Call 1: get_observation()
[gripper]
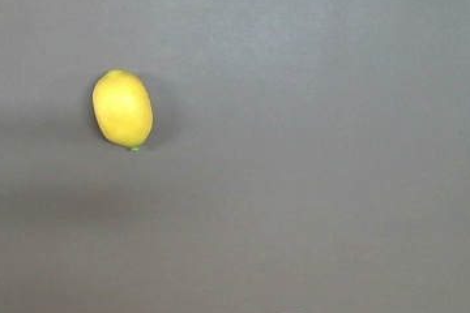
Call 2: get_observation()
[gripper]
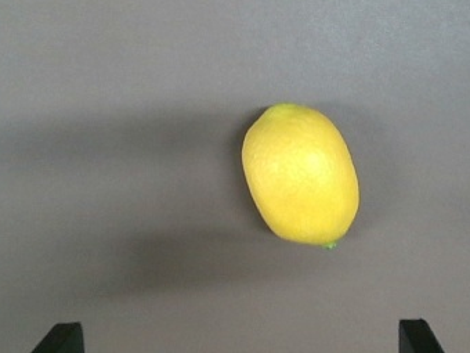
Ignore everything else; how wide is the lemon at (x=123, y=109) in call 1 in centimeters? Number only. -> 6.3
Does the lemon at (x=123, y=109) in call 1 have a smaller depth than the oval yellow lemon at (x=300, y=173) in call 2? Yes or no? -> No.
